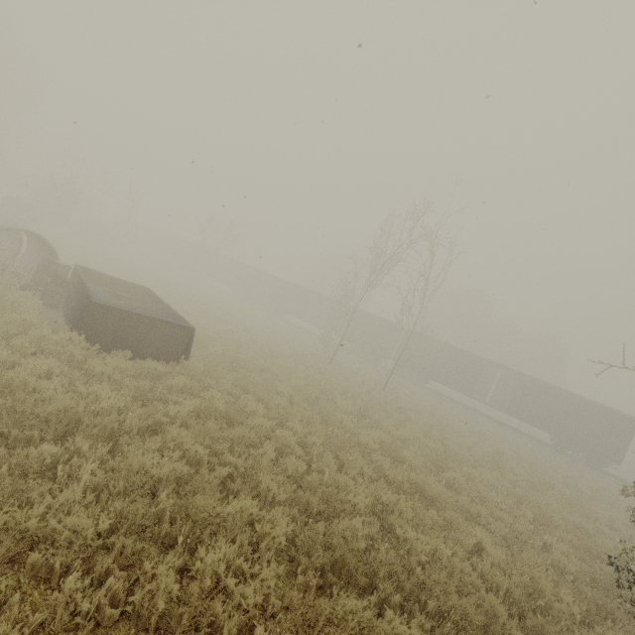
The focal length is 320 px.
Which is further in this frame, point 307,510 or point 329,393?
point 329,393

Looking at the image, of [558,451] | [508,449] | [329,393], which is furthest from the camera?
[558,451]

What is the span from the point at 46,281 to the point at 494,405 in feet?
114

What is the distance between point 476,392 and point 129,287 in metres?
31.0

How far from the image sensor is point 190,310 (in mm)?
20078

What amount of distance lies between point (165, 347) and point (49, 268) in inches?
260

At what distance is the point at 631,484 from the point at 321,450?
2953 cm

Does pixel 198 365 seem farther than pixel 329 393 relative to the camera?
No

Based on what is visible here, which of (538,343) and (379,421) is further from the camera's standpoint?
(538,343)

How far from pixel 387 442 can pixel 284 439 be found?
4.57 m

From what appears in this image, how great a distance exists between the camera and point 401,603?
475 cm

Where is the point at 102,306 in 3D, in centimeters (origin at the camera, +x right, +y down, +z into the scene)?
(-568, -30, 839)

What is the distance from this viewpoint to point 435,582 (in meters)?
4.86

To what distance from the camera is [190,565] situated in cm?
387

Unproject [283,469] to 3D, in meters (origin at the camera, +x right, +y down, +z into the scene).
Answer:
(-0.70, 3.13, 6.52)

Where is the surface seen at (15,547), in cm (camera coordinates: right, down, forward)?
(-301, 228, 316)

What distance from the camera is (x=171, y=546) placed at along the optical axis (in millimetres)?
4098

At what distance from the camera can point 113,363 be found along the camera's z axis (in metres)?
7.47

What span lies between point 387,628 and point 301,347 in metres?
21.0

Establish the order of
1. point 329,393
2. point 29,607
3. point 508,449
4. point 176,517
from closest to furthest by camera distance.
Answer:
1. point 29,607
2. point 176,517
3. point 329,393
4. point 508,449

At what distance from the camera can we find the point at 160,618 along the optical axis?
3.17 m
